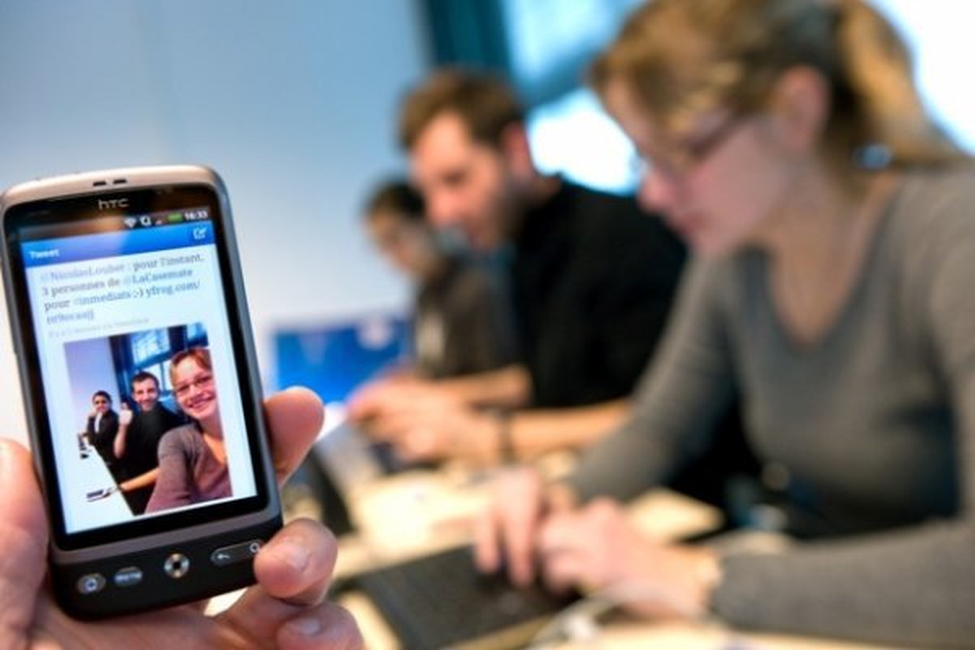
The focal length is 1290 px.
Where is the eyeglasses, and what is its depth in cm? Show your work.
Position in the image: (689, 151)
Endpoints: (641, 176), (746, 116)
Size in pixels = √((746 − 641)² + (176 − 116)²) = 121 px
Real size ≈ 12.3 cm
Depth = focal length × real size / size in pixels = 1290 × 12.3 / 121 = 131.1 cm
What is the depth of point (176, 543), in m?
0.75
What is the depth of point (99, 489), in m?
0.74
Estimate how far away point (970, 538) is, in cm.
107.4
